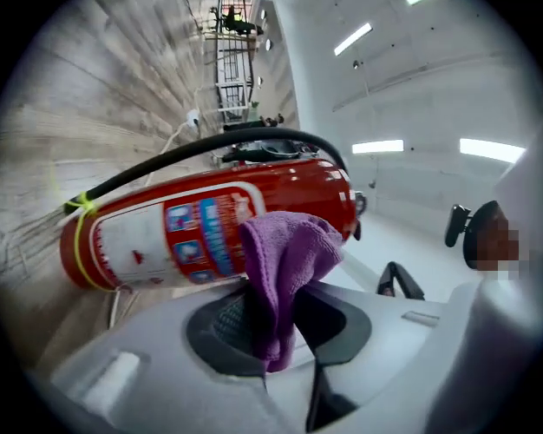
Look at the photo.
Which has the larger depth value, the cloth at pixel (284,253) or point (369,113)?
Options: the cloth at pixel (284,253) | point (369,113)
point (369,113)
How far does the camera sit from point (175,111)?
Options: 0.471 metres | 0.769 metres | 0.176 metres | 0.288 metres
0.471 metres
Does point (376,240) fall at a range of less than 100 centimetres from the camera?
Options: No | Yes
No
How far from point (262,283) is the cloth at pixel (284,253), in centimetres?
2.5 centimetres
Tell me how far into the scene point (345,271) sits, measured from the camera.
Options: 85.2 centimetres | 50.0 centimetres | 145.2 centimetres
145.2 centimetres
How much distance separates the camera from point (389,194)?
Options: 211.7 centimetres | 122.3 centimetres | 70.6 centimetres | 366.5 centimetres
211.7 centimetres
